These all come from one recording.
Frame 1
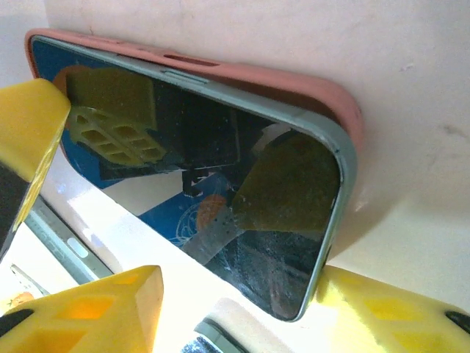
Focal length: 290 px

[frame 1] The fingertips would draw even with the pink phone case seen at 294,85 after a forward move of 0.005 m.
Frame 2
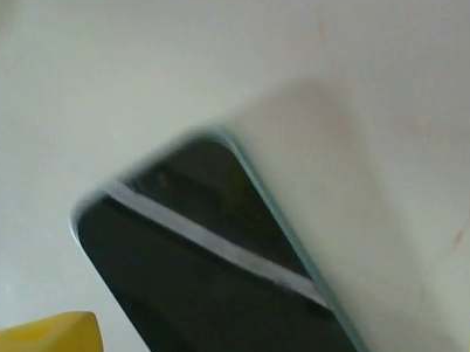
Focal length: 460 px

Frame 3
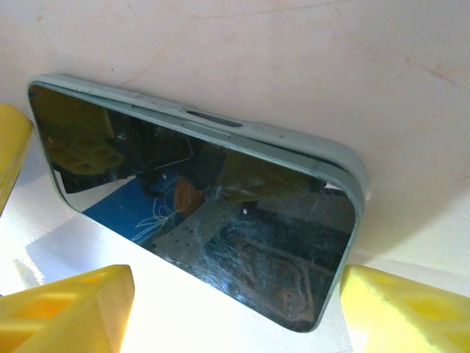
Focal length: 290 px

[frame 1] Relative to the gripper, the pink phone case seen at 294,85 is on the right.
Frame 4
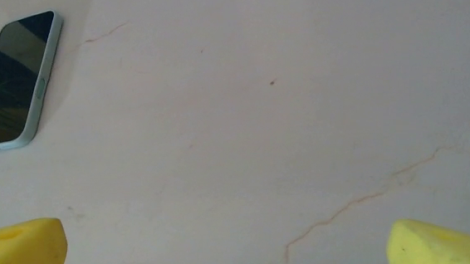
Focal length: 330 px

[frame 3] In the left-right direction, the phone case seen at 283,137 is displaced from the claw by 0.014 m to the right.
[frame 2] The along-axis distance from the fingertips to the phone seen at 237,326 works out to 0.054 m.
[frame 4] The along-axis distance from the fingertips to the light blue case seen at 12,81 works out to 0.217 m.
